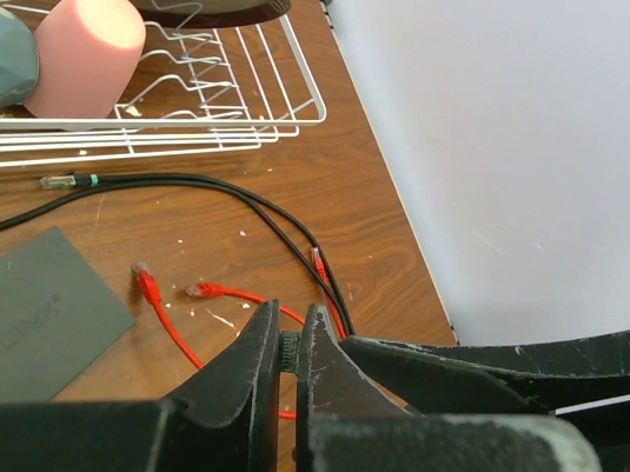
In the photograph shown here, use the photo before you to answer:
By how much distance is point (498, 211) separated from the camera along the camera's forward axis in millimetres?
761

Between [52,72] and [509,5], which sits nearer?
[52,72]

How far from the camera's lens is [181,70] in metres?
0.53

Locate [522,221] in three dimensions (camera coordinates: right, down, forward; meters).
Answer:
(0.337, -0.023, 0.740)

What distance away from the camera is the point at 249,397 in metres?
0.08

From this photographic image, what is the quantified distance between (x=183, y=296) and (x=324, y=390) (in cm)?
38.9

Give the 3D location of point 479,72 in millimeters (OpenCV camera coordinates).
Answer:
(270, -268, 747)

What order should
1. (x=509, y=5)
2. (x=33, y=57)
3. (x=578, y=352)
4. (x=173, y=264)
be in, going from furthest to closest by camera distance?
(x=509, y=5) → (x=173, y=264) → (x=33, y=57) → (x=578, y=352)

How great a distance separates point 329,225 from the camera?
0.64 m

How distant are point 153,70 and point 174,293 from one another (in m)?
0.25

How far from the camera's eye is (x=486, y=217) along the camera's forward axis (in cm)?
77.6

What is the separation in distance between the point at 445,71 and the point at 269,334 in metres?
0.77

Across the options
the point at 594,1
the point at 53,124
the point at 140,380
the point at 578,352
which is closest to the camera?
the point at 578,352

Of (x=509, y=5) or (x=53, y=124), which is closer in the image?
(x=53, y=124)

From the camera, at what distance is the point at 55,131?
39.6 cm

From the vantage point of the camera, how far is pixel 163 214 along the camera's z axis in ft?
1.49

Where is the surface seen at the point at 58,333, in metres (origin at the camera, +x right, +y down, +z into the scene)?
(-0.186, 0.071, 0.332)

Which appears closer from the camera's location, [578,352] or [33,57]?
[578,352]

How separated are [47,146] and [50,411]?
40.8cm

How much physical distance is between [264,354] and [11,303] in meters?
0.29

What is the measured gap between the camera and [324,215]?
0.64 meters

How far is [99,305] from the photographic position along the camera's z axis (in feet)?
1.18

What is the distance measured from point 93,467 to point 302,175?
60.2 centimetres
